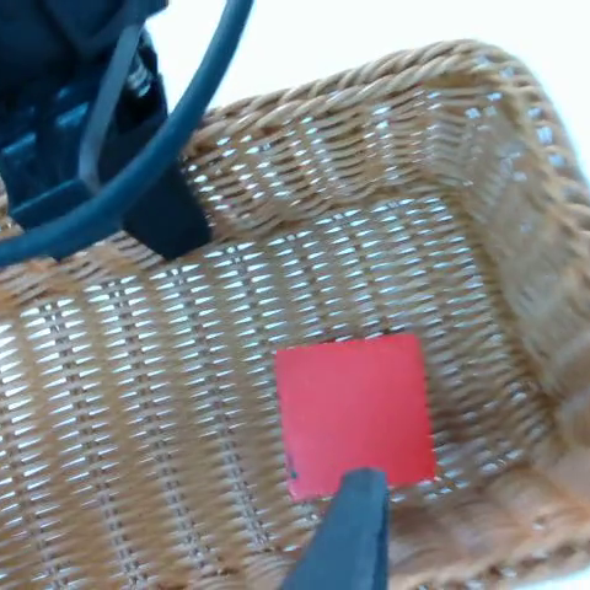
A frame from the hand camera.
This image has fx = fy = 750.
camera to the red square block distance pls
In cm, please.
25.6 cm
